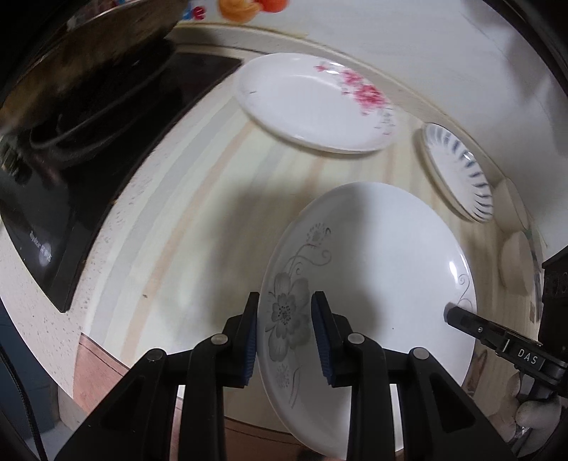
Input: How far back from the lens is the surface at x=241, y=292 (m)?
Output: Maybe 0.167 m.
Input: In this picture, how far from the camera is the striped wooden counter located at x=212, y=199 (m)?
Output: Estimated at 0.185 m.
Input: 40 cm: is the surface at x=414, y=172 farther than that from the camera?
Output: no
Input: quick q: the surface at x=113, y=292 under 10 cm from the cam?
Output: no
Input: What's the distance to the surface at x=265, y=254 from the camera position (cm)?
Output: The surface at x=265, y=254 sits about 18.1 cm away.
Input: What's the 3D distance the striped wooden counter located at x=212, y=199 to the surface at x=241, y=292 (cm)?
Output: Looks like 8.6 cm.
